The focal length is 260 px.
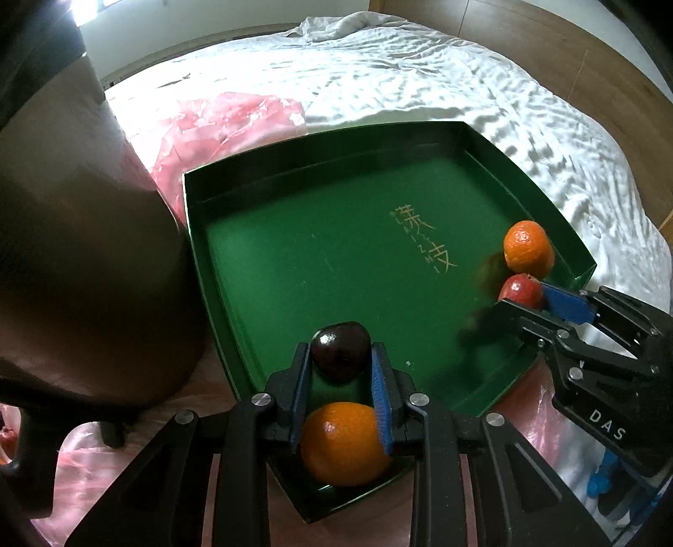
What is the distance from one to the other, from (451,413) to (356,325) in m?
0.060

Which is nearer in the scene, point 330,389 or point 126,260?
point 126,260

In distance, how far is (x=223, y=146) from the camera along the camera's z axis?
19.7 cm

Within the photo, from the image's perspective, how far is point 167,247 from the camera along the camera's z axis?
0.102m

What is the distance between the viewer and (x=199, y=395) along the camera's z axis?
0.118 m

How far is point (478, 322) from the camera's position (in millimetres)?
147

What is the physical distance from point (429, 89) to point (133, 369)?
1.708 feet

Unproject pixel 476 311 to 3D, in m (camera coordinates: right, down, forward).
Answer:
(0.091, 0.018, 0.151)

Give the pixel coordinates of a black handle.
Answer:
[31, 456]

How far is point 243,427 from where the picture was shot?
63 millimetres

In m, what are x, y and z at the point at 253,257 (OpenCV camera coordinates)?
(-0.054, -0.017, 0.157)

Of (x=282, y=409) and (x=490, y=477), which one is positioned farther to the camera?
(x=282, y=409)

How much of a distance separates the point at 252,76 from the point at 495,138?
426mm

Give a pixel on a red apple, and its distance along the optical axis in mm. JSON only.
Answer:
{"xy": [522, 290], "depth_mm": 123}

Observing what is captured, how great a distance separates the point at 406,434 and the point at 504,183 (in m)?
0.275

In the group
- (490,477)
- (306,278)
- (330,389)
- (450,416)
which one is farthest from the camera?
(306,278)

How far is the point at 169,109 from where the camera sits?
252 millimetres

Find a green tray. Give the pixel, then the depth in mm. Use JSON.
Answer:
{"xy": [336, 177], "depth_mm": 201}

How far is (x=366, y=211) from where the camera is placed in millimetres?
184

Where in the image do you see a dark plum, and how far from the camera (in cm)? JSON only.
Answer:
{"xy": [340, 351], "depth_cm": 11.1}

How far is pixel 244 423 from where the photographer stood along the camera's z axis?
0.065 m

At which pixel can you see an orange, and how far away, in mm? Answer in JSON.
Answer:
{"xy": [345, 442], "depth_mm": 83}
